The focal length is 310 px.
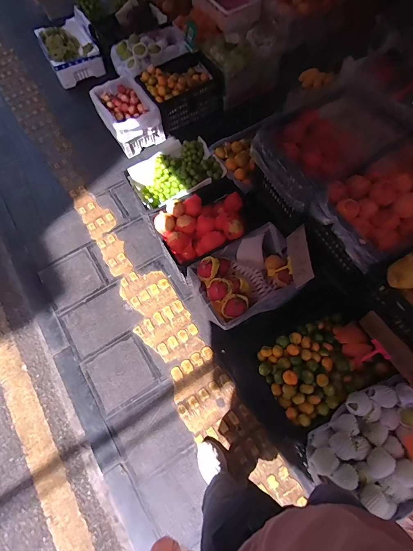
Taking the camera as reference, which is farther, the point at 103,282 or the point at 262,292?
the point at 103,282

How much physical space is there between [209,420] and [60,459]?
0.775m

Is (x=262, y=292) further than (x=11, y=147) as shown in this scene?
No

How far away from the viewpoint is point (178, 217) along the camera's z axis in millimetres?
1513

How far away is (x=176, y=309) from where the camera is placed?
160.9 cm

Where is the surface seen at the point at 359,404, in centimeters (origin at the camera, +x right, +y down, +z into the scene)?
(55.0, 46.2, 110.5)

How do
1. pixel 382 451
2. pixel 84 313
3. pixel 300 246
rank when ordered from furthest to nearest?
pixel 84 313
pixel 300 246
pixel 382 451

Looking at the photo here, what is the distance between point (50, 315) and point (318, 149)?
5.081 ft

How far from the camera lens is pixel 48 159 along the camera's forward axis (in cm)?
211.7

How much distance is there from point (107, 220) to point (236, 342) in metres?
1.062

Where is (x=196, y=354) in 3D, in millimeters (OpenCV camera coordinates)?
(-51, 388, 1518)

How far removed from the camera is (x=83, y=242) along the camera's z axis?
182.4 cm

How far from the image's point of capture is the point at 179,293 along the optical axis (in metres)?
1.659

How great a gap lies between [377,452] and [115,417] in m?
1.083

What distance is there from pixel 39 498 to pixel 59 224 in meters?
1.433

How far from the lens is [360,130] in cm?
123.2

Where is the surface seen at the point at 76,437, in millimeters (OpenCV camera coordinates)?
(-646, 805, 1533)

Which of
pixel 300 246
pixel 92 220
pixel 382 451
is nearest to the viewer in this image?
pixel 382 451

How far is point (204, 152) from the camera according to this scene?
68.90 inches

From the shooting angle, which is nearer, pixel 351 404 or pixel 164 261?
pixel 351 404

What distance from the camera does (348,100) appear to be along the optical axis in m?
1.400

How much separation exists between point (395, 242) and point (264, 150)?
617 mm

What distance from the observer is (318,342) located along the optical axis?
128.8 cm
